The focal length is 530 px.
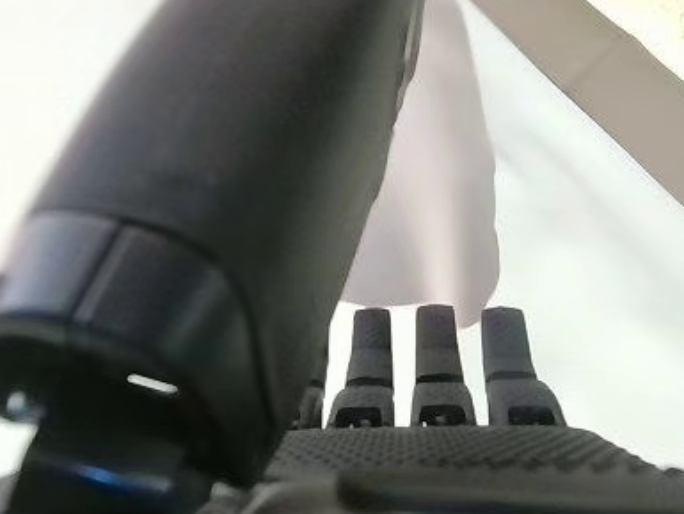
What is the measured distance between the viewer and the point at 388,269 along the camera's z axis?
10.93 inches

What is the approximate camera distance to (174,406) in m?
0.06

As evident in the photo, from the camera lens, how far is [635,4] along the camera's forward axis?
1.843 feet

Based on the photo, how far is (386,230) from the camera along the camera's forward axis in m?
0.29

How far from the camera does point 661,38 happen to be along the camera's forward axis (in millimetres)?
553
